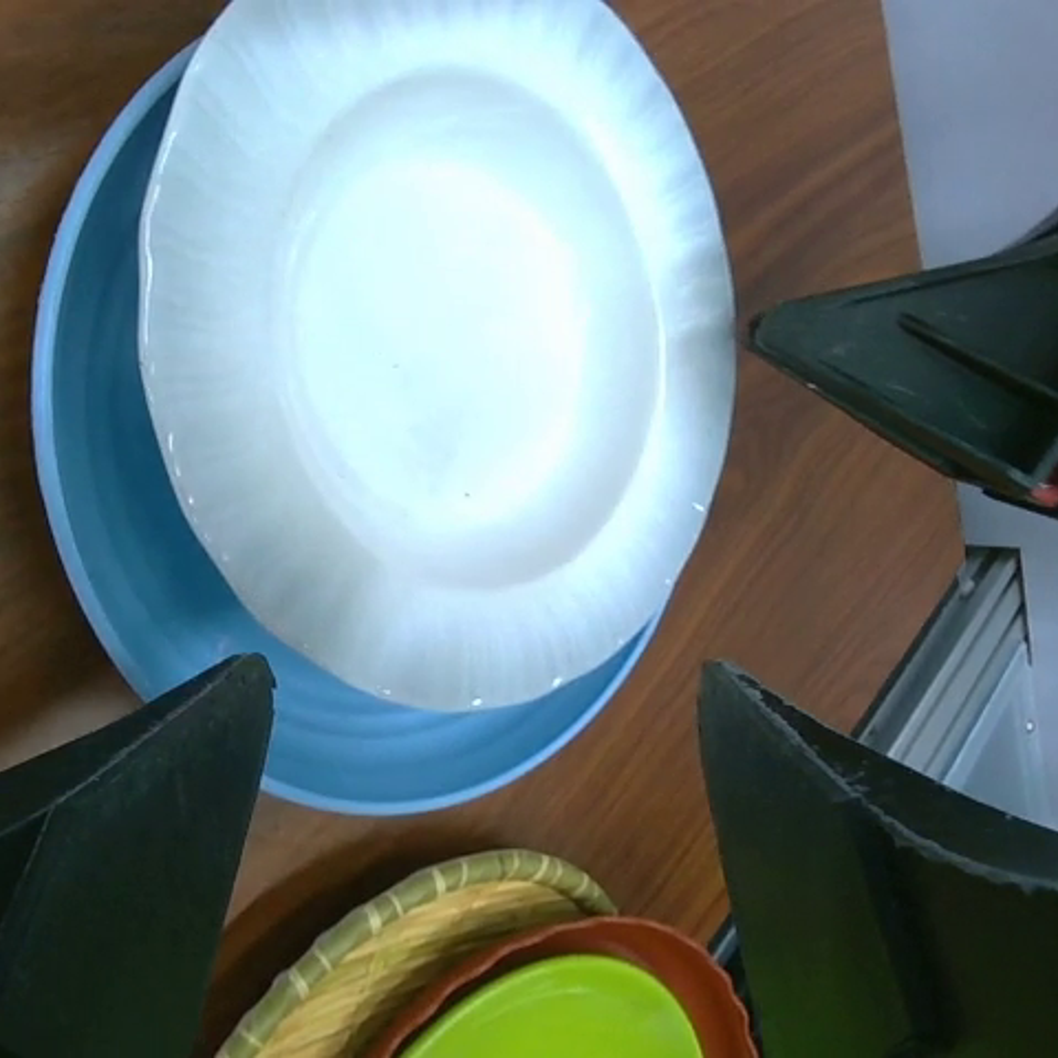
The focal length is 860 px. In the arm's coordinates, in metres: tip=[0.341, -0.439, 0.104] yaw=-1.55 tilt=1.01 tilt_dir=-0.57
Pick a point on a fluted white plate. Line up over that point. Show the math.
Fluted white plate: at (439, 347)
Going straight down, the gripper lands at: (339, 638)
Offset right in the image ≈ 0.042 m
Offset up in the image ≈ 0.069 m
Image right, in the arm's axes = (cos(yaw), sin(yaw)) = (cos(-1.55), sin(-1.55)) = (0.021, -1.000)
Image up, in the arm's axes = (-sin(yaw), cos(yaw)) = (1.000, 0.021)
Move = offset right × image right + offset up × image up = 0.042 × (0.021, -1.000) + 0.069 × (1.000, 0.021) = (0.070, -0.041) m
New position = tip + move = (0.341, -0.439) + (0.070, -0.041) = (0.411, -0.480) m
Distance to move = √(0.070² + (-0.041)²) = 0.081 m
Lined up before moving (within 0.02 m)? 0.081 ≥ 0.02, so no
